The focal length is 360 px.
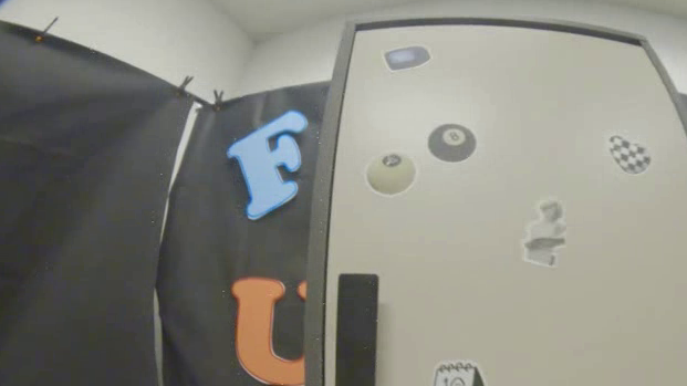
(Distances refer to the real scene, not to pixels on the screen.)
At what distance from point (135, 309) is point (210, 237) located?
0.380 m

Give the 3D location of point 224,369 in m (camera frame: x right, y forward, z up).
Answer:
(-0.394, 0.924, -0.589)

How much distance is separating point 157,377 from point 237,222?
0.663 m

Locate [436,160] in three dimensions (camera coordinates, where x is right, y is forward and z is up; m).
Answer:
(0.086, 0.331, 0.037)

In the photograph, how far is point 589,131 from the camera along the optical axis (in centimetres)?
29.7

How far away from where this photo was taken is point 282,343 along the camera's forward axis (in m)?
0.898

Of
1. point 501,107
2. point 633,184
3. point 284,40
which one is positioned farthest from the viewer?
point 284,40

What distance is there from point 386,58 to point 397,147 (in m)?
0.161

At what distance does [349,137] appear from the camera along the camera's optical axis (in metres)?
0.377

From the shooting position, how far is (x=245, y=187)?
3.909ft

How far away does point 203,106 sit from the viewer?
1.454 metres

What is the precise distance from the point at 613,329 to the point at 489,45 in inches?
15.20

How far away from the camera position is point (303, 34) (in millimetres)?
2047

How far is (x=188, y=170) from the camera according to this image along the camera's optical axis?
4.200 feet

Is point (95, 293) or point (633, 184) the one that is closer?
point (633, 184)

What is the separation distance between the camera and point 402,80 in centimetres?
39.2

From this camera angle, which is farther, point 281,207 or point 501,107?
point 281,207

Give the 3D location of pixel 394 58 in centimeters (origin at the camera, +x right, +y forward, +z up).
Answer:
(5.4, 41.4, 19.8)

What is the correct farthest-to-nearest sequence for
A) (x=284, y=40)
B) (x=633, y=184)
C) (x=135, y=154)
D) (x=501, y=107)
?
(x=284, y=40), (x=135, y=154), (x=501, y=107), (x=633, y=184)

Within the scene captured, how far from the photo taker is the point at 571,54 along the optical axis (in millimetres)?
346

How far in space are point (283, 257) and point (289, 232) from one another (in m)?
0.085

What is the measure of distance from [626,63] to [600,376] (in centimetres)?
42.8
